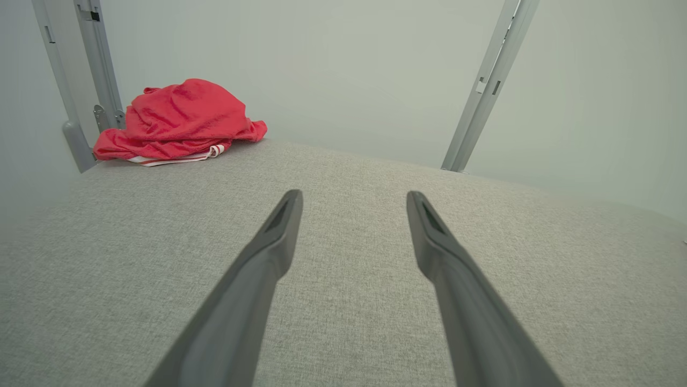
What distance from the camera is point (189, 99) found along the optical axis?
1.179ft

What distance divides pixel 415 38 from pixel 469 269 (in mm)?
670

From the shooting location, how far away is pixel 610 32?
0.574 m

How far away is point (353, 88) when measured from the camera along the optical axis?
2.236 ft

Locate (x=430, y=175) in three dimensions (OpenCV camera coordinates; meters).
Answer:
(0.145, -0.016, 0.432)

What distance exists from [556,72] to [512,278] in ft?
2.098

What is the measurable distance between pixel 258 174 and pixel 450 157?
23.60 inches

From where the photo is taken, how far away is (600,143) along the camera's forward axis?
706mm

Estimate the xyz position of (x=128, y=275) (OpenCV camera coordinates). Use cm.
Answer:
(-17.1, 7.2, 20.2)

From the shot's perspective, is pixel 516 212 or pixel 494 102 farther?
pixel 494 102

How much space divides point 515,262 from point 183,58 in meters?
0.832

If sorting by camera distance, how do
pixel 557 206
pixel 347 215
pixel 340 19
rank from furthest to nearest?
pixel 340 19, pixel 557 206, pixel 347 215

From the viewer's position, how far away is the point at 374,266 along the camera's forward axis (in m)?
0.242

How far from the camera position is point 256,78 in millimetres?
686

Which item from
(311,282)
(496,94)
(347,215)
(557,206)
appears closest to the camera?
(311,282)

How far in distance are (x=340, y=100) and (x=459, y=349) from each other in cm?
69.2

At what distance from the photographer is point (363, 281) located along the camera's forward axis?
0.228m

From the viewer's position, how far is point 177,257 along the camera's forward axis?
8.72 inches

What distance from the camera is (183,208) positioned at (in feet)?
0.893

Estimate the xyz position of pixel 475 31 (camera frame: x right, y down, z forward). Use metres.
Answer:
(0.309, -0.355, 0.597)

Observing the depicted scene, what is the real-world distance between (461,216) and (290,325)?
244 millimetres

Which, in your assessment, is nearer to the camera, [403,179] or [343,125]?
[403,179]

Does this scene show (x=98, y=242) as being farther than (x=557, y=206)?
No
